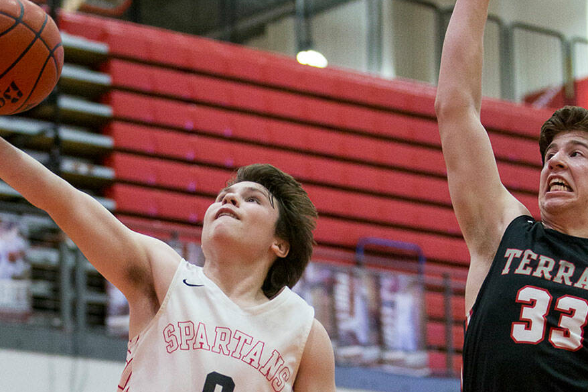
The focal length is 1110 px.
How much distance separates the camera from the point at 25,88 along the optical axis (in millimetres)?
2825

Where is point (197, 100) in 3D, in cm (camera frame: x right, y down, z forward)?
(-105, -104, 1220)

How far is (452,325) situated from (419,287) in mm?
1059

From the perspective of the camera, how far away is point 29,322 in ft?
29.1

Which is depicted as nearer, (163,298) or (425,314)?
(163,298)

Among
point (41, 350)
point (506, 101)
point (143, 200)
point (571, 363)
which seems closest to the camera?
point (571, 363)

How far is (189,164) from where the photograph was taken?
39.2ft

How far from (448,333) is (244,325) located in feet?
28.1

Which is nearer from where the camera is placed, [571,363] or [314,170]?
[571,363]

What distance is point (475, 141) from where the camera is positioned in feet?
8.90

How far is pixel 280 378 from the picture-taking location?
2802 millimetres

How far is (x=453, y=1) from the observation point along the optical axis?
59.6 ft

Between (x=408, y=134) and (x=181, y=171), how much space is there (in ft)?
10.0

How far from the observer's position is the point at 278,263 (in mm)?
3079

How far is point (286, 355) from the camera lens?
2.83 m

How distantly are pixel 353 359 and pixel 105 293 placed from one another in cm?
229

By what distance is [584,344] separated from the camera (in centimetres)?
249

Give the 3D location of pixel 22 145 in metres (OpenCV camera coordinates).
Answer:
(-2.70, -0.51, 11.05)

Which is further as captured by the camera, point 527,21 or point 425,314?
point 527,21

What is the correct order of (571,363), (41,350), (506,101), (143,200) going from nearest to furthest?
(571,363), (41,350), (143,200), (506,101)

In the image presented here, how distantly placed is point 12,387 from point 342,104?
585cm

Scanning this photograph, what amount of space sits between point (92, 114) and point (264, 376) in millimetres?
9102

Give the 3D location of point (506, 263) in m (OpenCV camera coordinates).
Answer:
(0.50, 0.16, 2.62)
